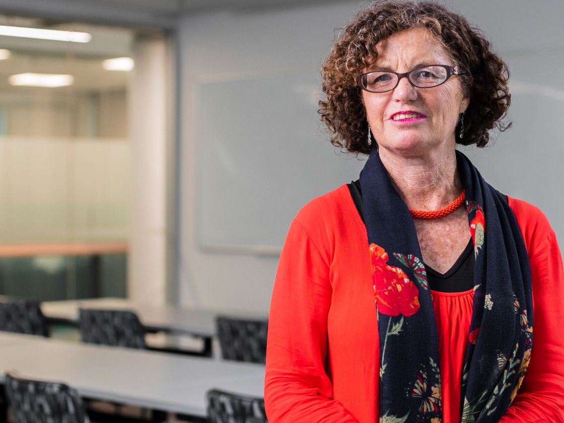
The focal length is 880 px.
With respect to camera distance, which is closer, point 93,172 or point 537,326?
point 537,326

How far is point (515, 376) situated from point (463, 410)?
0.31ft

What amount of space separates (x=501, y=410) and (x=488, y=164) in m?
5.25

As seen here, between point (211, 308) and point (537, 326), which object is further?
point (211, 308)

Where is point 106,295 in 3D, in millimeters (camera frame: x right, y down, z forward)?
(-1664, 798, 8414)

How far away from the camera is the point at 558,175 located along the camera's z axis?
19.8 ft

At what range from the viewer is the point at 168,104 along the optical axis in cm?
862

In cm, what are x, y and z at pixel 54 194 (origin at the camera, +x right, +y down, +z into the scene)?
(-206, -16, 804)

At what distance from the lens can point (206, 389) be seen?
327 cm

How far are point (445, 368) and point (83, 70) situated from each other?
735 centimetres

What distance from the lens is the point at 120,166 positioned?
8.46 m

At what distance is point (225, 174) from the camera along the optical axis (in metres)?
8.18

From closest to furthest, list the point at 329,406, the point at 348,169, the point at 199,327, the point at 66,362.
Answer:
the point at 329,406 < the point at 66,362 < the point at 199,327 < the point at 348,169

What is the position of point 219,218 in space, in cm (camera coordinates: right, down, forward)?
(-58, 6, 822)

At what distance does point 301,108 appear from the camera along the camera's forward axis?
7.63 metres

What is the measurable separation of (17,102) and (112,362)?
456 cm

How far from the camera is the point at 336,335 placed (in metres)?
1.29

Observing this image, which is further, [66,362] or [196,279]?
[196,279]

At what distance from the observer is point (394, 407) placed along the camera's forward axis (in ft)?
4.14

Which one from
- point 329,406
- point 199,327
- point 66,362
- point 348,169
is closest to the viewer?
point 329,406

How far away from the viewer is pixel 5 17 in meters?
7.66

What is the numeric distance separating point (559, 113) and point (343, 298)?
5.14 metres

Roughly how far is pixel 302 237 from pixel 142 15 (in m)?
7.42
